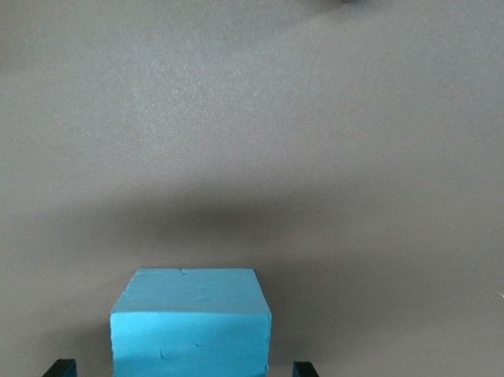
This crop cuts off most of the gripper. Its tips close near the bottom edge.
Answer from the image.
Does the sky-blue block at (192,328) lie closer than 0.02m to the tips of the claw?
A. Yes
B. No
B.
